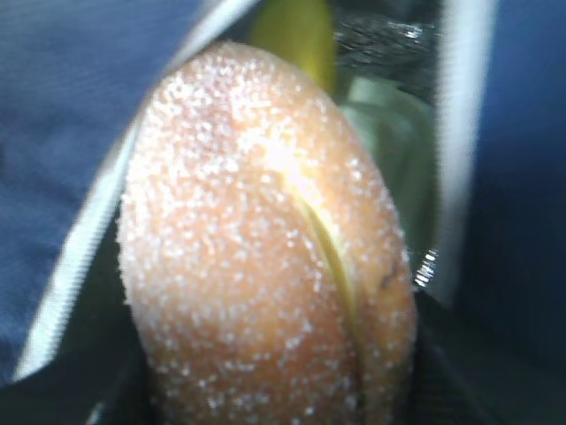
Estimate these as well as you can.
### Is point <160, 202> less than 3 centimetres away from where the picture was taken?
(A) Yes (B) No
(B) No

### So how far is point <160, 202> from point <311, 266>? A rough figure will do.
3 centimetres.

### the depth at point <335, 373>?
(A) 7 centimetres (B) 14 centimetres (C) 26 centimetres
(A) 7 centimetres

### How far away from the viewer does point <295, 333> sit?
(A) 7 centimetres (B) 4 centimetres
(A) 7 centimetres

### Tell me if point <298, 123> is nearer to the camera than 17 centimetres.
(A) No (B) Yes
(B) Yes

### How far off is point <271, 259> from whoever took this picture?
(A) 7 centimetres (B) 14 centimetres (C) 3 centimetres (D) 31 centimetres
(A) 7 centimetres

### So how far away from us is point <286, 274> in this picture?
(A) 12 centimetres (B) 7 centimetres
(B) 7 centimetres

